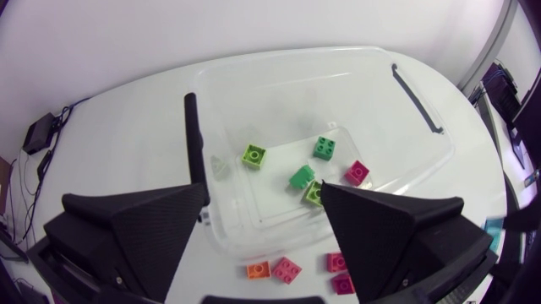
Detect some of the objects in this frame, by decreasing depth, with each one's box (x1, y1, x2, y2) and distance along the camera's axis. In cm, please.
green toy block: [313, 137, 335, 160], 31.8 cm
green toy block: [242, 144, 266, 170], 31.6 cm
red toy block: [344, 160, 369, 187], 29.4 cm
green toy block: [289, 165, 314, 189], 28.5 cm
green toy block: [303, 181, 322, 207], 27.8 cm
clear plastic container: [193, 47, 454, 263], 27.2 cm
red toy block: [247, 261, 270, 280], 22.3 cm
red toy block: [327, 252, 347, 273], 22.2 cm
red toy block: [272, 258, 302, 285], 22.2 cm
red toy block: [331, 274, 355, 295], 20.3 cm

